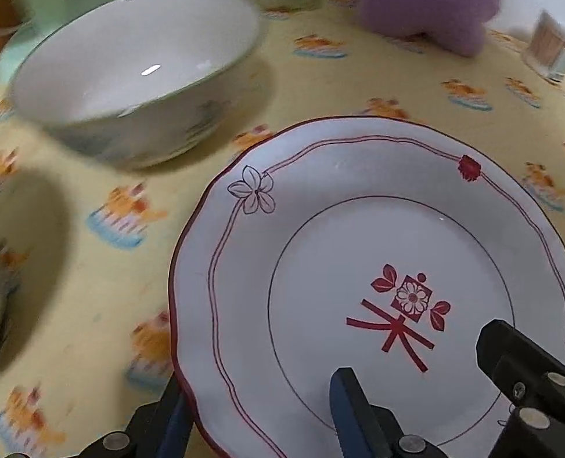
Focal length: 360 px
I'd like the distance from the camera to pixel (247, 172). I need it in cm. 13.9cm.
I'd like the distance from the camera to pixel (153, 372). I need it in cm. 13.0cm.
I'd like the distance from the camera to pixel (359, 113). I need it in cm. 21.0cm.
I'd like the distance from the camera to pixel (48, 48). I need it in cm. 14.7cm.
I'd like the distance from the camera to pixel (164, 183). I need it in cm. 17.9cm.
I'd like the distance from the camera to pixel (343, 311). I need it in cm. 13.8cm.
